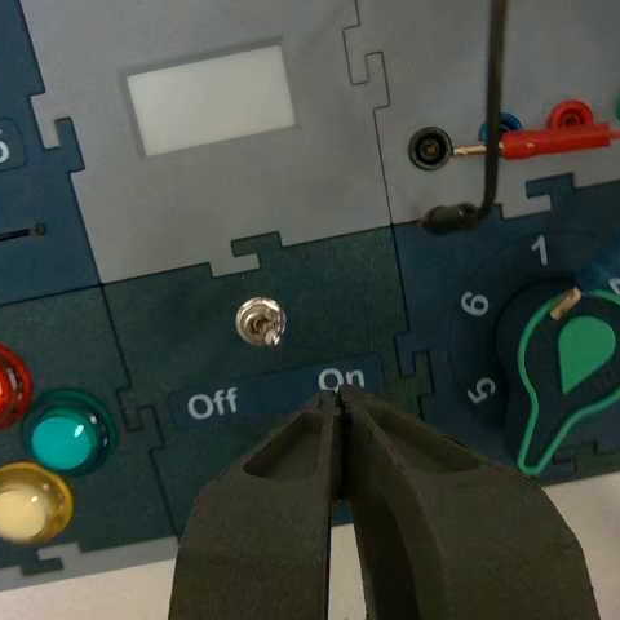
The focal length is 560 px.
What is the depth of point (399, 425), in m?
0.108
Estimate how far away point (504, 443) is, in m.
0.201
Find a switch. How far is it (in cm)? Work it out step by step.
Position in the image: (261, 323)
Edges: (235, 322), (286, 322)
Size in pixels = 286 - 235 = 51 px
True size ~ 1.7 cm
Depth = focal length * true size / size in pixels = 560 * 1.7 / 51 = 18.7 cm
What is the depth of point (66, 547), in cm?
21.5
